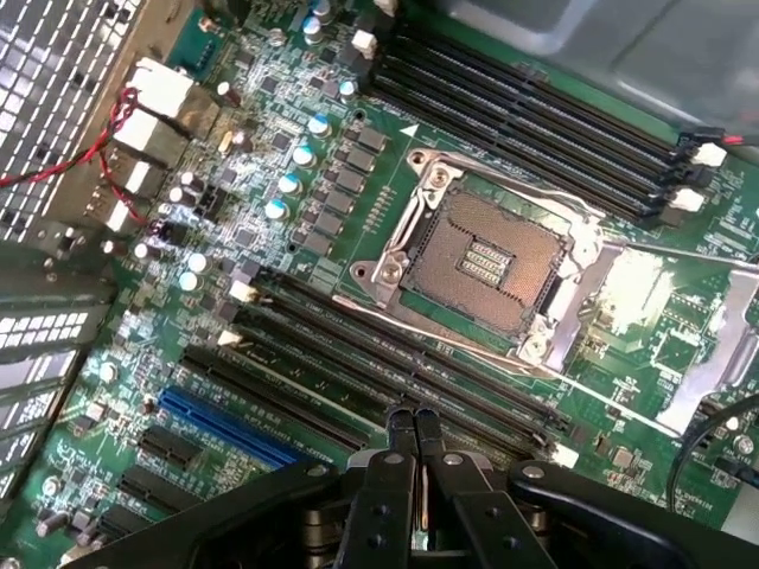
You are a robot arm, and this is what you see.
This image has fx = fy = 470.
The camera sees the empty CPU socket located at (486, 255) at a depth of 0.20 metres.
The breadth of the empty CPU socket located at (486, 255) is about 0.06 metres.
